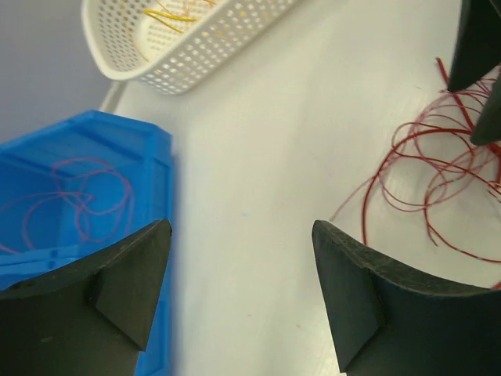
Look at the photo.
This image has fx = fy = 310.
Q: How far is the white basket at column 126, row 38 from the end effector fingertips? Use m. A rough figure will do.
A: Close to 0.44 m.
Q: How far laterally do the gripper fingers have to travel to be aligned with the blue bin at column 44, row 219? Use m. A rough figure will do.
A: Looks like 0.29 m to the left.
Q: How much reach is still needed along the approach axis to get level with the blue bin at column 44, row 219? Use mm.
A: Estimated 163 mm.
